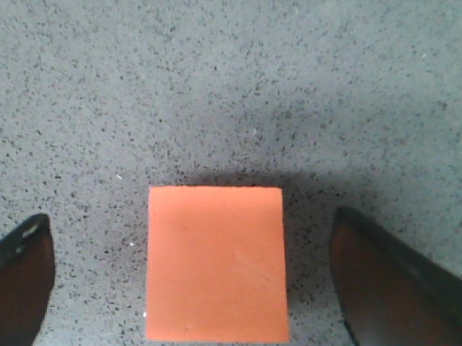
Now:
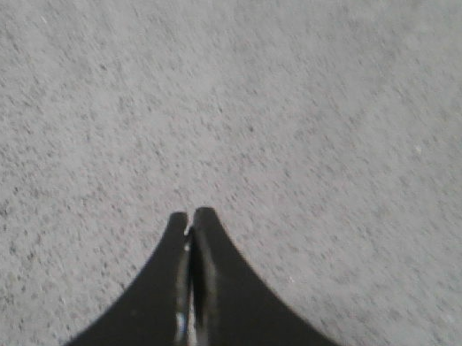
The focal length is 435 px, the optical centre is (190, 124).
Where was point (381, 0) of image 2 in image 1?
out of view
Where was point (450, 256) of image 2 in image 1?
out of view
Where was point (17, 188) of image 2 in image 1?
out of view
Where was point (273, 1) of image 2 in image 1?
[331, 90]
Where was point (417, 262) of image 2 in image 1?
out of view
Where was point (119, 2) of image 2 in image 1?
[103, 111]
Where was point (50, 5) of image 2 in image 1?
out of view
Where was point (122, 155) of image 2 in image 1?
out of view
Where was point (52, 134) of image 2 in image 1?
out of view
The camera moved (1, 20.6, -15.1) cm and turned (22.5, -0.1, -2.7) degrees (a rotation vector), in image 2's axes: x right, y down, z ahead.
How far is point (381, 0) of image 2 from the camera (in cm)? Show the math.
Same point in image 1: out of view, so can't triangulate
Estimated depth ≈ 41.7 cm
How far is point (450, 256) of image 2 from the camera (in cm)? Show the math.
Same point in image 1: out of view, so can't triangulate
Estimated depth ≈ 24.9 cm
